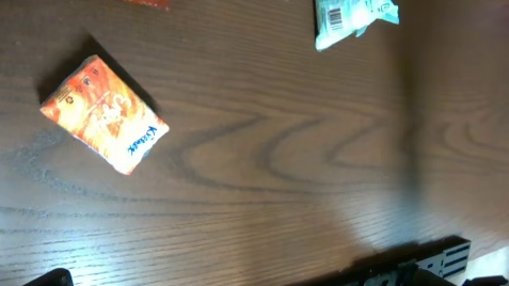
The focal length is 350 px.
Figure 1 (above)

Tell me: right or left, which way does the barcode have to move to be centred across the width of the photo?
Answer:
Left.
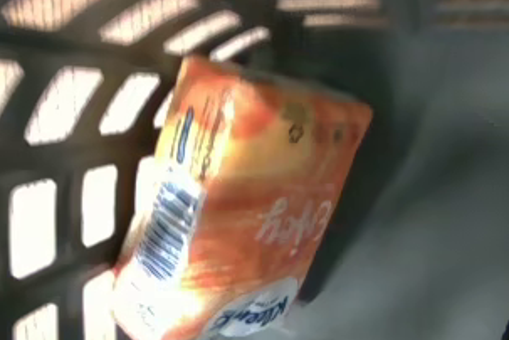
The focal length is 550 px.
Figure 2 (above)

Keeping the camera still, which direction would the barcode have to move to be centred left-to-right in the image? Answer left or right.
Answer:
Right.
